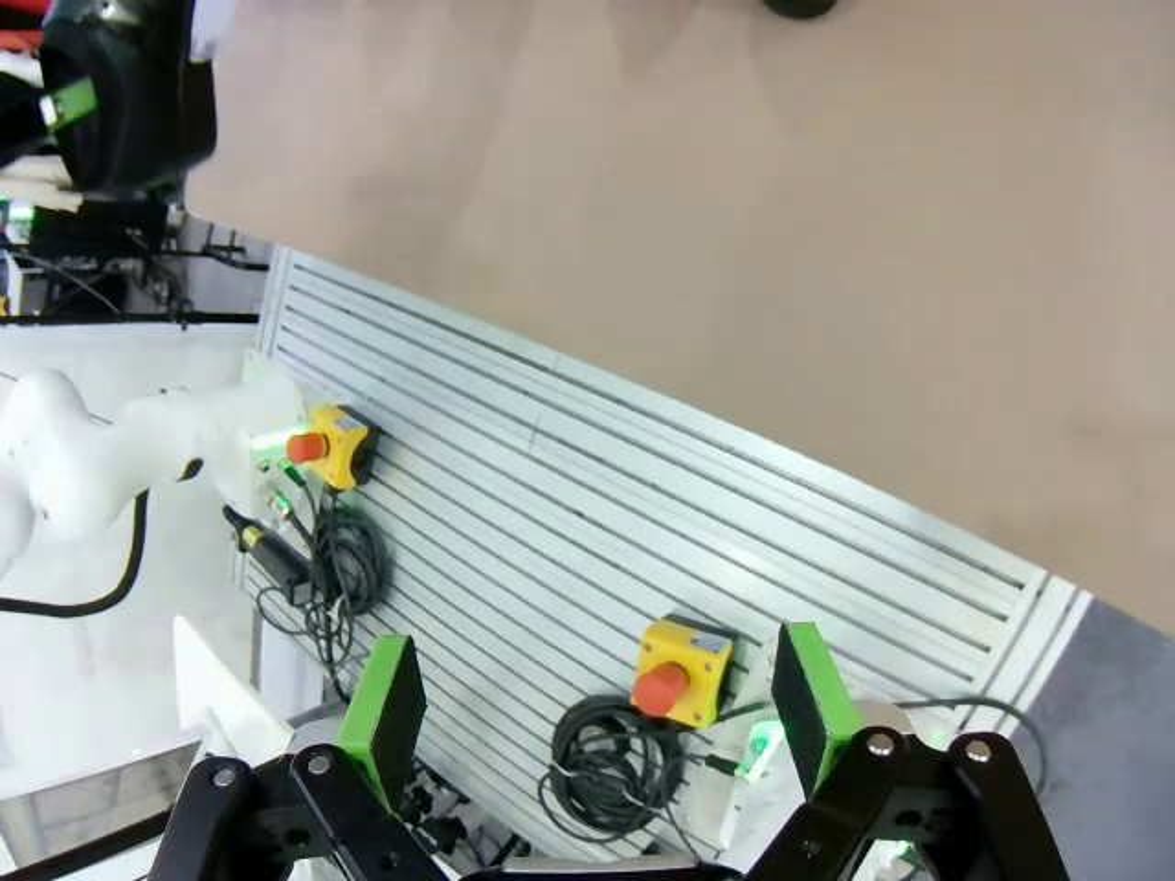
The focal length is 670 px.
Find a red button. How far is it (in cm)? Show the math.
Location: (658, 689)
Opposite edges: (640, 708), (682, 666)
Size in the image = sqrt((682 - 640)**2 + (708 - 666)**2) = 59 px
Real size ~ 5.0 cm
Distance from the camera = focal length * real size / size in the image = 670 * 5.0 / 59 = 56.8 cm
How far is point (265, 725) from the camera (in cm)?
88.7
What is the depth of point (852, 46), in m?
0.34
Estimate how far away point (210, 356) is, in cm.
105.2
